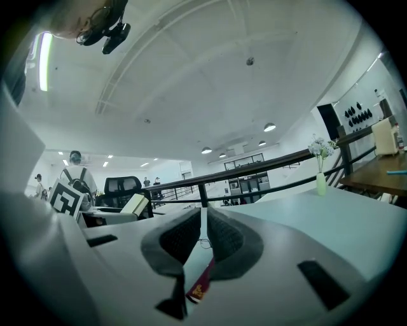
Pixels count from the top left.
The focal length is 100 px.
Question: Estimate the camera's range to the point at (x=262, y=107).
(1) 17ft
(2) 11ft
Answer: 2

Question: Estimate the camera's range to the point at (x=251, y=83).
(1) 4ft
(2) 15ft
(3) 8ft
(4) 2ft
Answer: 3

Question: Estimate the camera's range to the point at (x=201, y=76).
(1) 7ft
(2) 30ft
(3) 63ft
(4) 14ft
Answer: 1

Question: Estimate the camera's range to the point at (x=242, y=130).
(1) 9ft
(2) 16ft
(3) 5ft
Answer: 2

